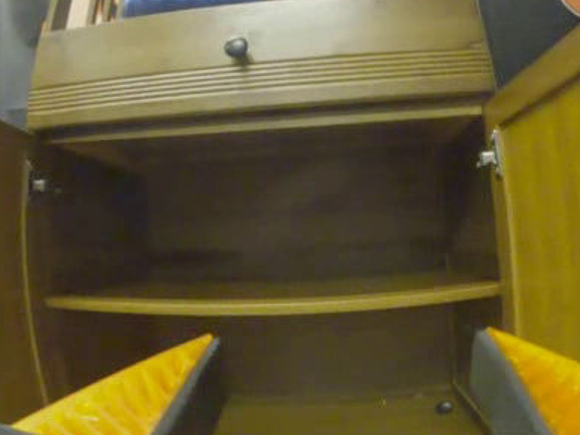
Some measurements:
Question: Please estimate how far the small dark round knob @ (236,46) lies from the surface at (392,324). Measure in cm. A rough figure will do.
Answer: Close to 62cm.

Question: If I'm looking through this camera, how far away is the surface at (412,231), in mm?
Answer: Around 844mm.

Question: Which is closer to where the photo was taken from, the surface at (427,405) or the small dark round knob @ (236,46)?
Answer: Pretty sure it's the small dark round knob @ (236,46).

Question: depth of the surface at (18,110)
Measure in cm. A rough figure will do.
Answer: It's roughly 88cm from the lens.

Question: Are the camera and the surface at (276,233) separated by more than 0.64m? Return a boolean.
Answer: true

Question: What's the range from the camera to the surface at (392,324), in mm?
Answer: The surface at (392,324) sits about 851mm away.

